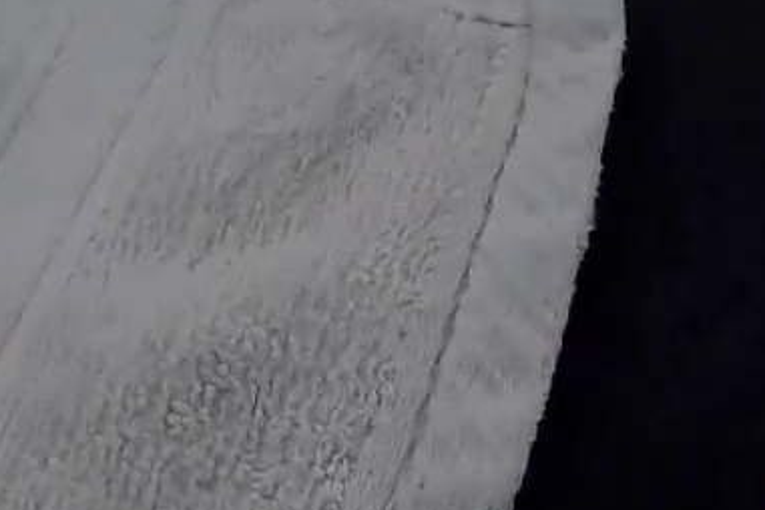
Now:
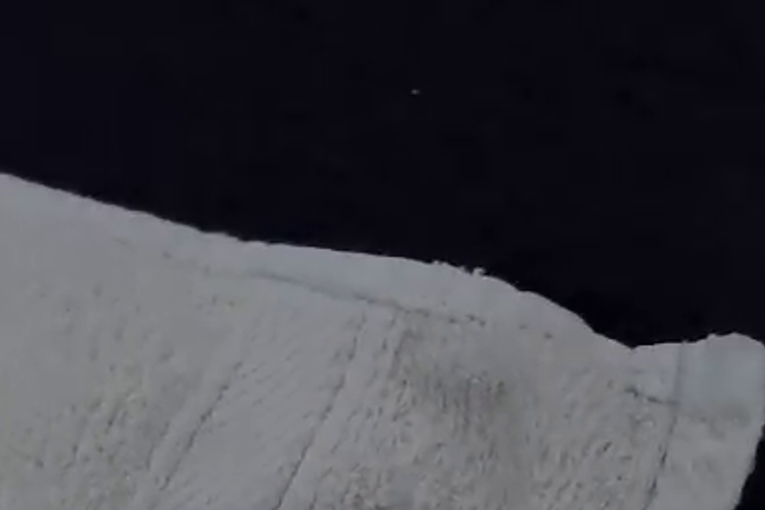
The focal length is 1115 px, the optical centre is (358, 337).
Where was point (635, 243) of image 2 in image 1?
out of view
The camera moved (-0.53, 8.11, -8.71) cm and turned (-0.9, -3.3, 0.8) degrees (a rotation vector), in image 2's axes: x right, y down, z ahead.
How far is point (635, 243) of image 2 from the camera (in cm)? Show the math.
In image 1: out of view, so can't triangulate
Depth: about 19.1 cm
